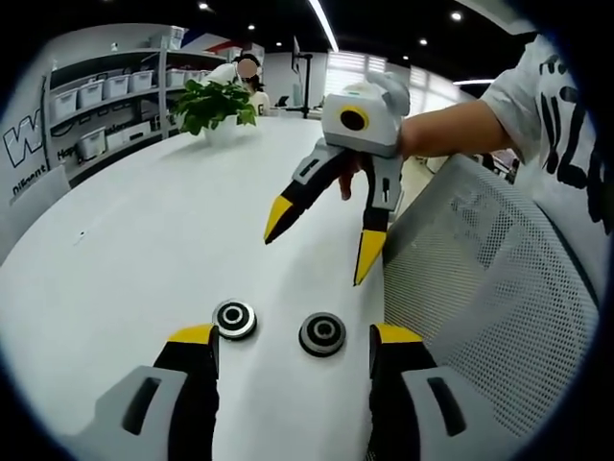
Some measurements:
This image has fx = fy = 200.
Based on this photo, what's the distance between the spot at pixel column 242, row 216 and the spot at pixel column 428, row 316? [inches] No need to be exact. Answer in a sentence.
The distance from the spot at pixel column 242, row 216 to the spot at pixel column 428, row 316 is 12 in.
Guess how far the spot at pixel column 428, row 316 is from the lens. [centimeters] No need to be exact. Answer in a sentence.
The distance between the lens and the spot at pixel column 428, row 316 is 18 cm.
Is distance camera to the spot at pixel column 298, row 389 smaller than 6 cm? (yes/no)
No
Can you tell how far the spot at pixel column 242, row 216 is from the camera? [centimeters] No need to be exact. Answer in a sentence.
The camera is separated from the spot at pixel column 242, row 216 by 34 cm.
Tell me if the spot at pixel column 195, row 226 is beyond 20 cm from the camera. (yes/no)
Yes
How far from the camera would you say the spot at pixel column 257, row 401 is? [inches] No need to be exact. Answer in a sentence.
From the lens, the spot at pixel column 257, row 401 is about 5 in away.
